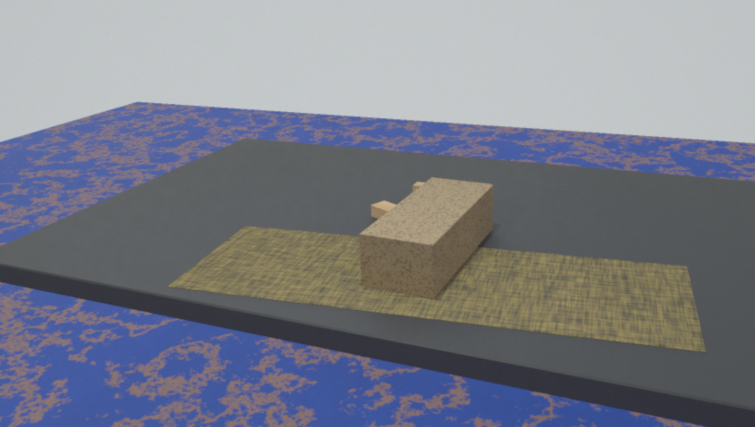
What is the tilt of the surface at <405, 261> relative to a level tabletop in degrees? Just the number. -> 90
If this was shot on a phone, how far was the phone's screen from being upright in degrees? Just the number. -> 20
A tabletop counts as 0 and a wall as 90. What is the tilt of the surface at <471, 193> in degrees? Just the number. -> 0
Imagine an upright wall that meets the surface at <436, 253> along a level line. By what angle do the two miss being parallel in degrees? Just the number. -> 0
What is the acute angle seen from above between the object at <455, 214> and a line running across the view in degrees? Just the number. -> 65
